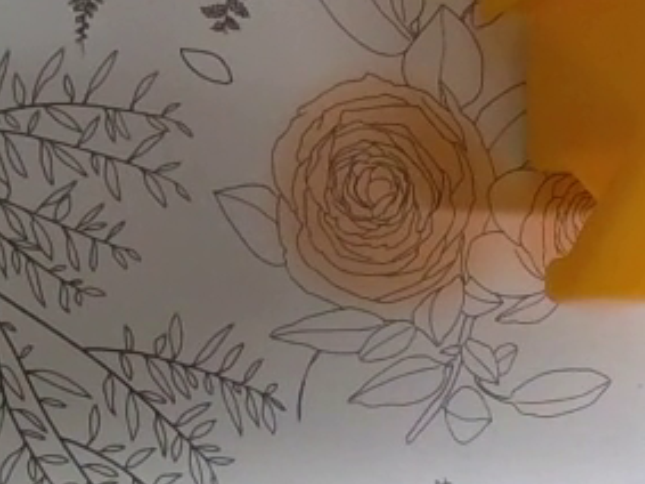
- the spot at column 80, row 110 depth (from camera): 14.2 cm
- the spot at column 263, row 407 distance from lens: 14.5 cm
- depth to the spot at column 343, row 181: 15.3 cm
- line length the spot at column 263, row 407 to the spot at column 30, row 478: 3.8 cm
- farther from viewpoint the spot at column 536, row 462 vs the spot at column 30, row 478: the spot at column 536, row 462
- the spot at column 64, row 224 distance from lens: 13.9 cm
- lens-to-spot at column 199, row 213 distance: 14.6 cm
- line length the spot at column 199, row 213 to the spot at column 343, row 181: 2.5 cm
